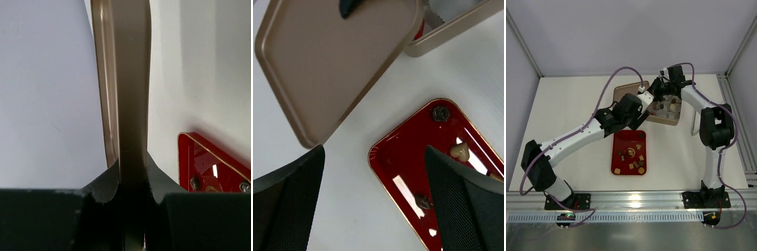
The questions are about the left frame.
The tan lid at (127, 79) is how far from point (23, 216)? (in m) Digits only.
0.046
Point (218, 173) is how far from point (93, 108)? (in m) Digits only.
0.598
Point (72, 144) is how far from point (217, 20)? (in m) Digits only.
0.743
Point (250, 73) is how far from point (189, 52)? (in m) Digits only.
0.093
